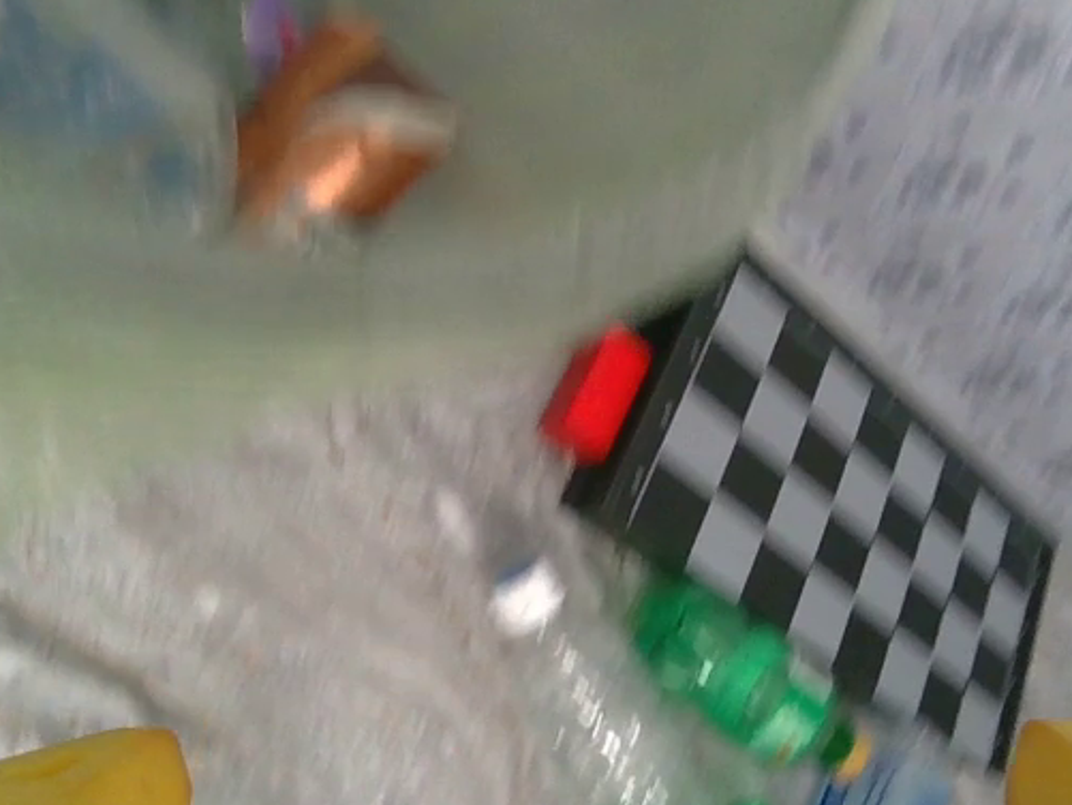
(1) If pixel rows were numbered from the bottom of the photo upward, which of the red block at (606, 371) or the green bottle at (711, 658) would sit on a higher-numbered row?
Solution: the red block
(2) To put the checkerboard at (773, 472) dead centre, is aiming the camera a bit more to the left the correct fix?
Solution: no
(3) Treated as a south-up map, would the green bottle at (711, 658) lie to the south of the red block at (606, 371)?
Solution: no
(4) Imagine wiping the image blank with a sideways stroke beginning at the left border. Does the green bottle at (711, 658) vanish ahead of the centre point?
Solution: no
